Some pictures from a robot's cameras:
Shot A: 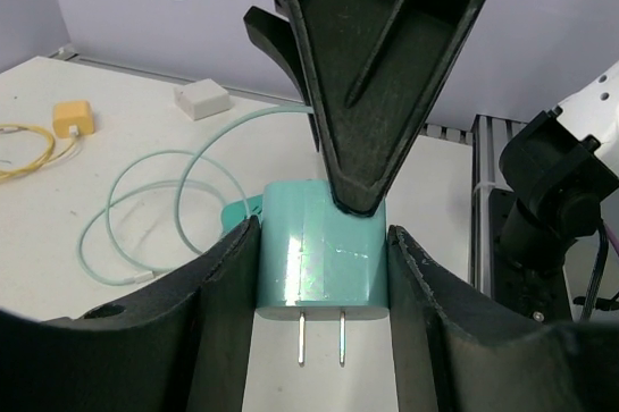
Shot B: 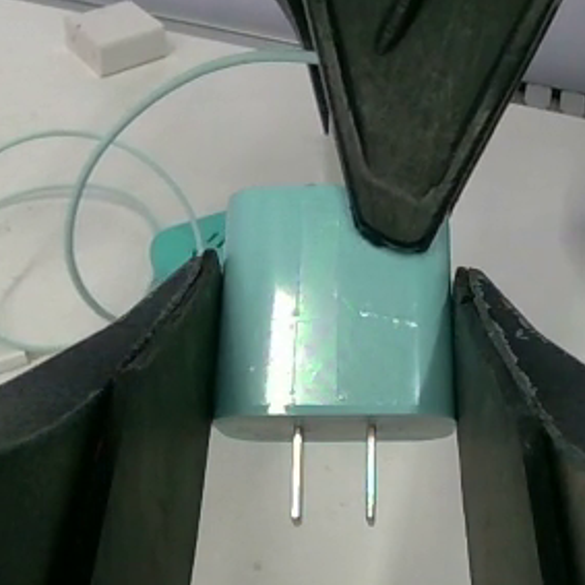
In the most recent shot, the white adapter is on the left.
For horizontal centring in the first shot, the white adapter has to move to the right.
